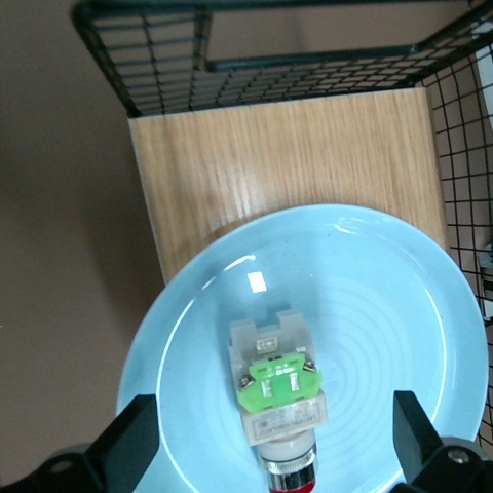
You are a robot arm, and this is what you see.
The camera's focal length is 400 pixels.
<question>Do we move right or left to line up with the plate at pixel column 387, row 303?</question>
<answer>right</answer>
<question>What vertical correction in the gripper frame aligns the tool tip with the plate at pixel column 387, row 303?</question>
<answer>0.030 m up</answer>
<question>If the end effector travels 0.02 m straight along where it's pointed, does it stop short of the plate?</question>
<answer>yes</answer>
